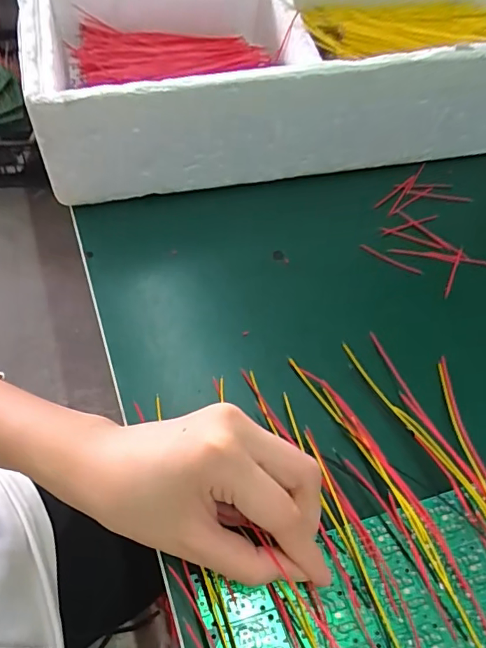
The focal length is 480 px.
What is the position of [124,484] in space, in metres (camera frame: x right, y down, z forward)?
(-0.054, 0.073, 0.203)

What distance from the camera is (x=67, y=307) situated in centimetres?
129.4

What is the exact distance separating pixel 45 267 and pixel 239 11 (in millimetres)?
1050

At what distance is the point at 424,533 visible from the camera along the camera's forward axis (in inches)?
9.28

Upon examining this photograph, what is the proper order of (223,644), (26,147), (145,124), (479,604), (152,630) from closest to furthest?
1. (223,644)
2. (479,604)
3. (145,124)
4. (152,630)
5. (26,147)

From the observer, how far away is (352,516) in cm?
23.9

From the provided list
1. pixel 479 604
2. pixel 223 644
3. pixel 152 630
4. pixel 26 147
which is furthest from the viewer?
pixel 26 147

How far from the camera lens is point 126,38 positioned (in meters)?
0.423

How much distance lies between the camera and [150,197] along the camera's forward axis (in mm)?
389

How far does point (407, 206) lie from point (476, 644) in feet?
0.971

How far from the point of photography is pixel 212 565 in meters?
0.197

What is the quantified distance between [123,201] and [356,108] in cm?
17.3

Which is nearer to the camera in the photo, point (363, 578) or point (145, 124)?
point (363, 578)

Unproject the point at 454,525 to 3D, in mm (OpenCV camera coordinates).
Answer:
(104, 103, 240)

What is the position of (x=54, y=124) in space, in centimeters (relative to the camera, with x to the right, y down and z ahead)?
(-12.3, -12.3, 32.9)

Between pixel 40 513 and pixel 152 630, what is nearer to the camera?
pixel 40 513

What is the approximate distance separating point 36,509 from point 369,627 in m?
0.308

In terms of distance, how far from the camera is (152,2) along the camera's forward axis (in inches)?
17.55

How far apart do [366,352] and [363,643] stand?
6.65 inches

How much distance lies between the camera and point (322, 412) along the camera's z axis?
288 millimetres

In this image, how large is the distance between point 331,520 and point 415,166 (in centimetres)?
30.2

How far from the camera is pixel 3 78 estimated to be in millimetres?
1592

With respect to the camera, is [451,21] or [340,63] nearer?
[340,63]
